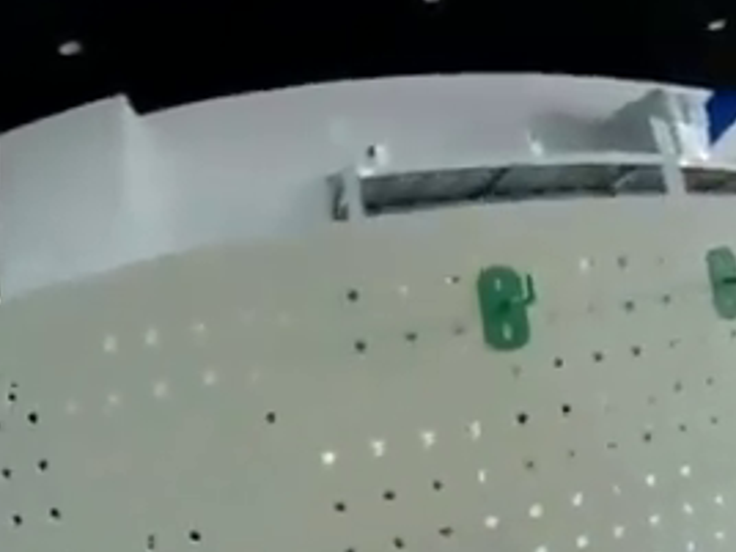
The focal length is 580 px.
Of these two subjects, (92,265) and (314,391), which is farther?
(92,265)

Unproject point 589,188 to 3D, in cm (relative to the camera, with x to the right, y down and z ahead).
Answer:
(115.8, -51.4, 297.6)

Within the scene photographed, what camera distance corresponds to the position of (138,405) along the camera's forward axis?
277 millimetres

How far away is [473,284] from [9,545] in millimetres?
295

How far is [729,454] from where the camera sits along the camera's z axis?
0.996 ft

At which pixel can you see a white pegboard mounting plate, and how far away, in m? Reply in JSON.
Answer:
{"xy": [385, 492], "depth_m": 0.281}

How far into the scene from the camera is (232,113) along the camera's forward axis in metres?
2.928

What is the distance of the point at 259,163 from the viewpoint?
2.896 meters

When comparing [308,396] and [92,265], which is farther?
[92,265]

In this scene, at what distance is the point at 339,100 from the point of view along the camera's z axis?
2989mm

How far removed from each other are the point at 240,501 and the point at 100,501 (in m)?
0.077

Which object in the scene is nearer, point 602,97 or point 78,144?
point 78,144

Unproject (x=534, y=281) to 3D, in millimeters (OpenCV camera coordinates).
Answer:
(89, 1, 306)

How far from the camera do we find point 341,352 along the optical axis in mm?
290

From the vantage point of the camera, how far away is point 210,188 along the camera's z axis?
2850 millimetres

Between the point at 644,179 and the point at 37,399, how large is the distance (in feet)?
10.190

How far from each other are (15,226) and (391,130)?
194.7cm

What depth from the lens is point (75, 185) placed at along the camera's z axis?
259.6 centimetres
